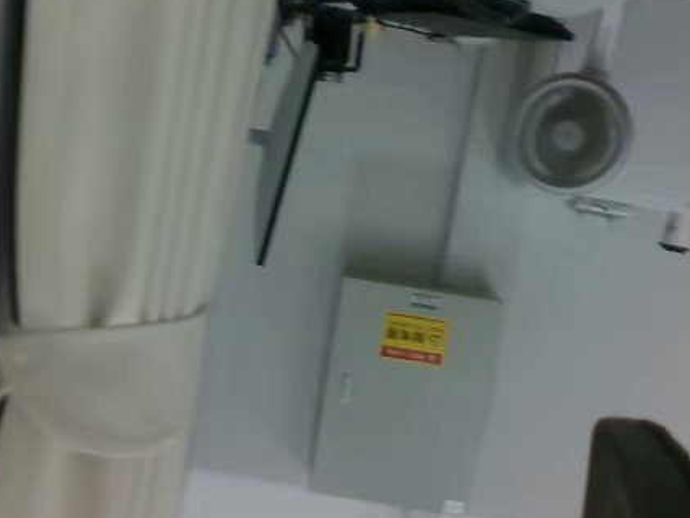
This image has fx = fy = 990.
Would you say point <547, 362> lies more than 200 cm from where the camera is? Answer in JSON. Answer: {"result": true}
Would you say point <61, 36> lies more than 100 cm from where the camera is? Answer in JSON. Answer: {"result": false}
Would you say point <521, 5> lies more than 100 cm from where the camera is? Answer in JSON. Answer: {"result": true}
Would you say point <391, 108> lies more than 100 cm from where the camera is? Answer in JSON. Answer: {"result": true}
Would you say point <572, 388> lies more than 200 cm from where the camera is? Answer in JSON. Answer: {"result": true}
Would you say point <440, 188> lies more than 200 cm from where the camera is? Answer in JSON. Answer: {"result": true}
